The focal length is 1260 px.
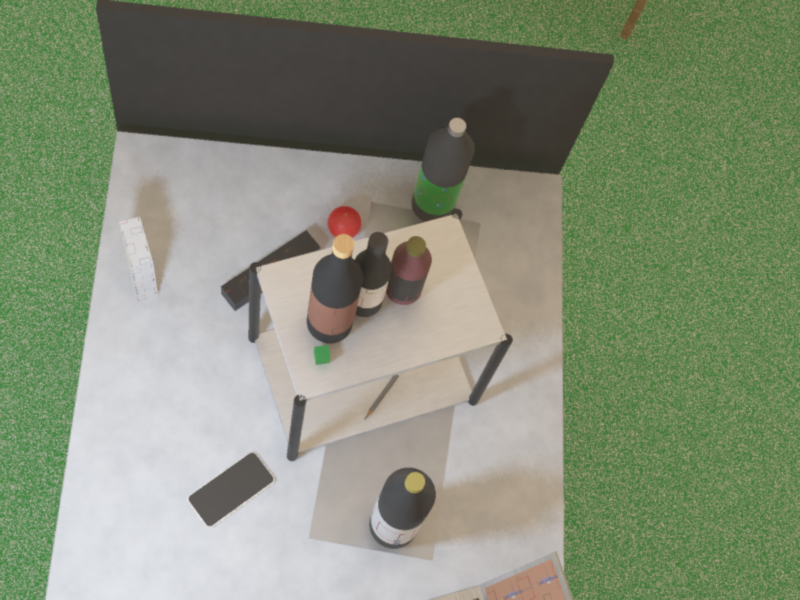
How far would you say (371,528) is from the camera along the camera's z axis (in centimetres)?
224.1

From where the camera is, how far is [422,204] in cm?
246.2

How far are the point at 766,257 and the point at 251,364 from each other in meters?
1.721

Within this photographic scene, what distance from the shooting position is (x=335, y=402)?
7.654 ft

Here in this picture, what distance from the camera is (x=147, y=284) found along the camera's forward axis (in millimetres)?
2324

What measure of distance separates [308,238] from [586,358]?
1.124 meters

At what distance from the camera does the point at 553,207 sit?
8.414ft

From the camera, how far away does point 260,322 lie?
2394 millimetres

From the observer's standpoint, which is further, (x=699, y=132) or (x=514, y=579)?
(x=699, y=132)

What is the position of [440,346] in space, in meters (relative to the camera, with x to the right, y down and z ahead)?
(0.066, 0.076, 2.063)

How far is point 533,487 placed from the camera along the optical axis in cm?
233.3

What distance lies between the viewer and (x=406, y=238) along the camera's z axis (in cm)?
213.1

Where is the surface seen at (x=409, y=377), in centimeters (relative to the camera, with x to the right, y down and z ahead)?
(1.8, 14.6, 236.9)

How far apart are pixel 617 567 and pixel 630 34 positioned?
1559 mm

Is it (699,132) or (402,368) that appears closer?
(402,368)

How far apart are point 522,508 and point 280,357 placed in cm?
52.8

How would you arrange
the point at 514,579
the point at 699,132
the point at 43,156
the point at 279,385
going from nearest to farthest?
the point at 514,579 → the point at 279,385 → the point at 43,156 → the point at 699,132
